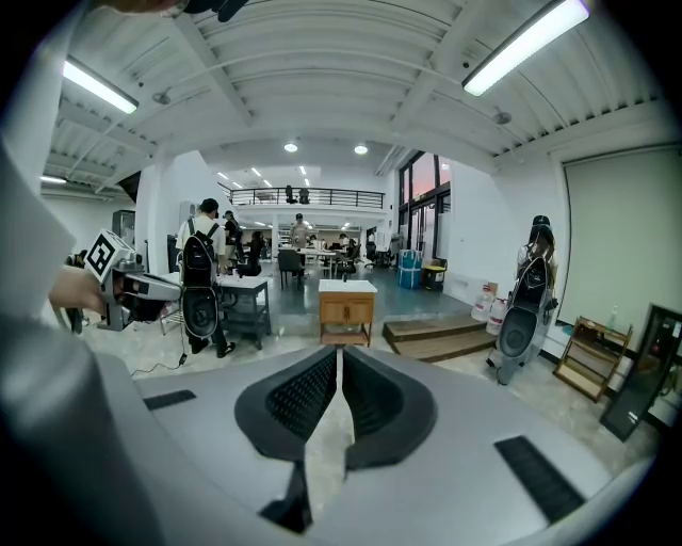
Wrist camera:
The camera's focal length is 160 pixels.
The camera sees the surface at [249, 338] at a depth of 1820 mm.
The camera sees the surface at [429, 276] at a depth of 3436 mm.
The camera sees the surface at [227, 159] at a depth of 5651 mm.
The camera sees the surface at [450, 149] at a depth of 1770 mm.
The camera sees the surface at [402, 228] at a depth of 6445 mm.
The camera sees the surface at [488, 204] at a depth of 2202 mm.
